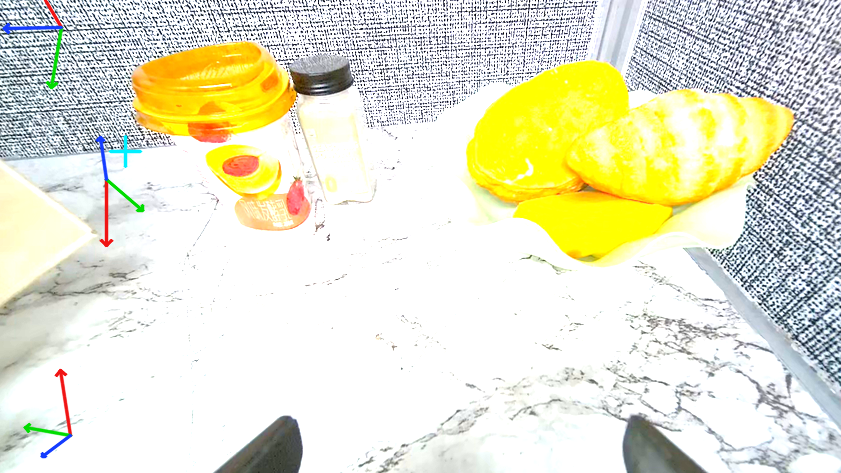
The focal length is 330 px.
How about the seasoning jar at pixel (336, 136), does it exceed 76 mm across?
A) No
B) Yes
A

